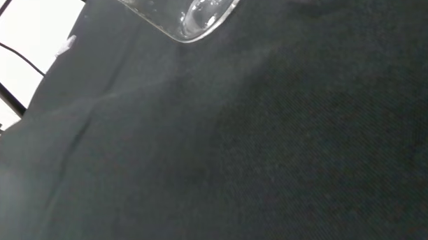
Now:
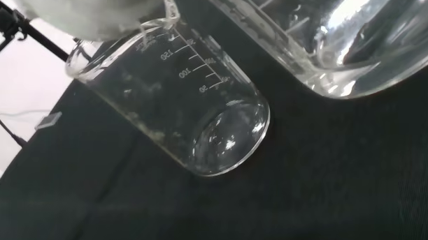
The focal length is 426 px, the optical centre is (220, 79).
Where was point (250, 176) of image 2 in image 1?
[230, 29]
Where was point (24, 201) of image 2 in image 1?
[47, 112]
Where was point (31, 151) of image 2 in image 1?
[52, 75]
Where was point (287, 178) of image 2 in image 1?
[262, 18]
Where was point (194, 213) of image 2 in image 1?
[181, 75]
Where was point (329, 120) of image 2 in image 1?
out of view
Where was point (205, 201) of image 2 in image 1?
[191, 62]
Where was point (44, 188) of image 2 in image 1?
[62, 97]
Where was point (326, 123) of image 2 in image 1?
out of view
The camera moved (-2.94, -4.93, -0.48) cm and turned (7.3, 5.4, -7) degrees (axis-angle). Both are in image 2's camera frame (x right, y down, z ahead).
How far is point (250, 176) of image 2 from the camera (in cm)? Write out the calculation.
Match in image 1: (230, 29)
Lens distortion: small
With the camera's turn undone = (230, 29) rotated by (-7.3, -5.4, 7) degrees = (193, 83)
Disparity in y = 83 − 176 = -93 px
Pixels from centre = 83 − 79 = 4 px
Depth = (focal length × move down − pixels from centre × move ahead) / disparity = (426 × (-4.93) − 4 × (-0.48)) / (-93) = (-2100.18 − (-1.92)) / (-93) = -2098.26 / (-93) = 22.6 cm
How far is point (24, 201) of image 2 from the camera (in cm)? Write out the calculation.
Match in image 1: (47, 112)
Lens distortion: small
With the camera's turn undone = (47, 112) rotated by (-7.3, -5.4, 7) degrees = (-11, 145)
Disparity in y = 145 − 201 = -56 px
Pixels from centre = 145 − 79 = 66 px
Depth = (focal length × move down − pixels from centre × move ahead) / disparity = (426 × (-4.93) − 66 × (-0.48)) / (-56) = (-2100.18 − (-31.68)) / (-56) = -2068.5 / (-56) = 36.9 cm
